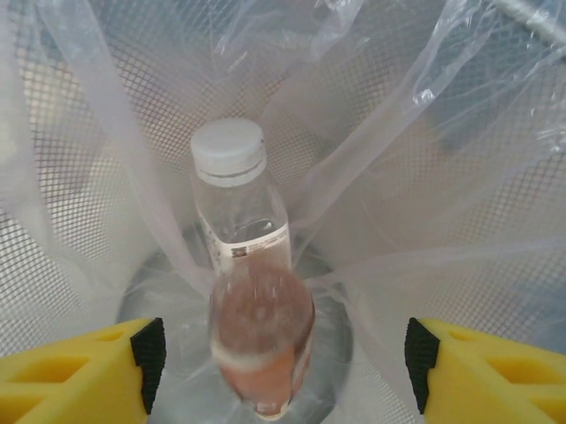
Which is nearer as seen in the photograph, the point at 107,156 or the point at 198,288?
the point at 107,156

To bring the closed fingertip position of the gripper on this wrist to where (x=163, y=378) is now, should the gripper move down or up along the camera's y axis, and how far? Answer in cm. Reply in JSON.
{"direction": "down", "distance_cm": 11.0}

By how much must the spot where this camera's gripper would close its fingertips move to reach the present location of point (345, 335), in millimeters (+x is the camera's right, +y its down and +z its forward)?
(61, 86, 242)

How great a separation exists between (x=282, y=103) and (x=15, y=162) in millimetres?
122

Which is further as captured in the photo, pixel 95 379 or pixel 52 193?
pixel 52 193

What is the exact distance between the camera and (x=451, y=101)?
15.0cm

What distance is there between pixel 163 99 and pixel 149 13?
0.129ft

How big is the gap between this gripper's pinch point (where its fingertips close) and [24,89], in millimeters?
116

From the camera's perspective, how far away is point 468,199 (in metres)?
0.17

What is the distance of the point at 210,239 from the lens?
204mm

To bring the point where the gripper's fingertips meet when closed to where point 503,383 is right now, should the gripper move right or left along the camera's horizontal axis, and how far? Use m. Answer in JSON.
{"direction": "right", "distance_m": 0.038}

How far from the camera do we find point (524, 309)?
15.4cm

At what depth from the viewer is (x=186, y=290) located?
32.2 cm

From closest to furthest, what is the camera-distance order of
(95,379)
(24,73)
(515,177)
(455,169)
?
1. (95,379)
2. (24,73)
3. (515,177)
4. (455,169)

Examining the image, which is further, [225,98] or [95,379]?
[225,98]

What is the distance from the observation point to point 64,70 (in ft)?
0.40

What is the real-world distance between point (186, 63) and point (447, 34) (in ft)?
0.35

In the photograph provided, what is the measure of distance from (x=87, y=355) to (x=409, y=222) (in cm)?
17.6

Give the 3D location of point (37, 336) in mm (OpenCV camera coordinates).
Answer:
(-120, 62, 169)

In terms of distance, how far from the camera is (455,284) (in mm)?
188

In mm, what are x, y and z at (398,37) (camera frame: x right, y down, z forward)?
(48, -71, 140)

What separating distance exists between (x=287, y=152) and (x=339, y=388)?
0.23m

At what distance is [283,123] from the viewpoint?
0.20m

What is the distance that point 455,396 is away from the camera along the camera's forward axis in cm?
7.0

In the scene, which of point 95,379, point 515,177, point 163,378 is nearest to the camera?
point 95,379

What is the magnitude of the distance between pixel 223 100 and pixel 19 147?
0.296 feet

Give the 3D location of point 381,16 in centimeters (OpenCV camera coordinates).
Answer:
(4.0, -7.7, 13.6)
